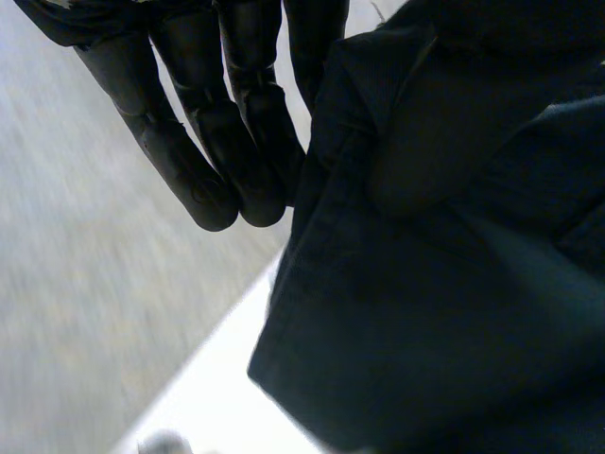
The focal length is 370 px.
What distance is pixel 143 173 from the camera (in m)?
0.570

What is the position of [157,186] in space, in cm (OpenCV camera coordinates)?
(-22.8, -6.8, 57.9)

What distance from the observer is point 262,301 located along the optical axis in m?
0.597

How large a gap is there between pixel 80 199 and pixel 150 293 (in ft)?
0.561

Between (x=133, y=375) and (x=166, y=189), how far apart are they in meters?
0.286

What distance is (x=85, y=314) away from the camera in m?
0.524

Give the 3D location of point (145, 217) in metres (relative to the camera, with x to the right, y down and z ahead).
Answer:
(-0.244, -0.020, 0.569)

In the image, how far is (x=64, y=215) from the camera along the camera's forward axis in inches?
20.54

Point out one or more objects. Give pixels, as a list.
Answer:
- navy cloth (444, 285)

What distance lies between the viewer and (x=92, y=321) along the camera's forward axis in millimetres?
528

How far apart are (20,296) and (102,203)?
0.161 meters

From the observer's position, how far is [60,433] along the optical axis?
0.500 meters

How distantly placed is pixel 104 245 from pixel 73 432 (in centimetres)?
26.1

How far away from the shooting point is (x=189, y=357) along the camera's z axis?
59.9cm

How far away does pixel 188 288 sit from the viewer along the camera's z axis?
597mm
